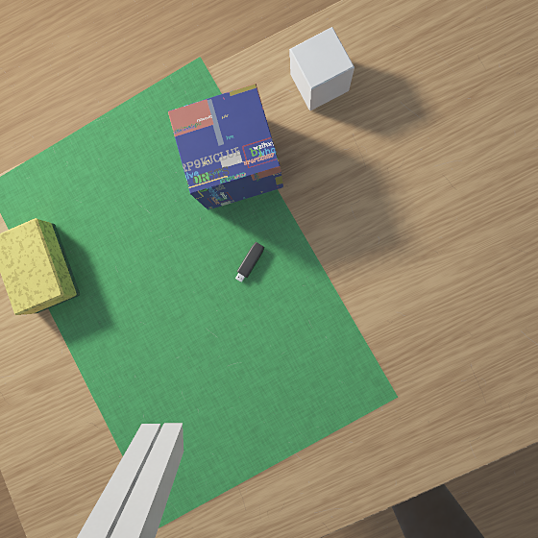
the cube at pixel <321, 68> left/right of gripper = right
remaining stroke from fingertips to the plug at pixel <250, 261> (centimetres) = 29.7
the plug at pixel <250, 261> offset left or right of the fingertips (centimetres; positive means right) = +1.5
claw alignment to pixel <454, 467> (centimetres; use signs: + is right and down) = [+22.1, +18.8]
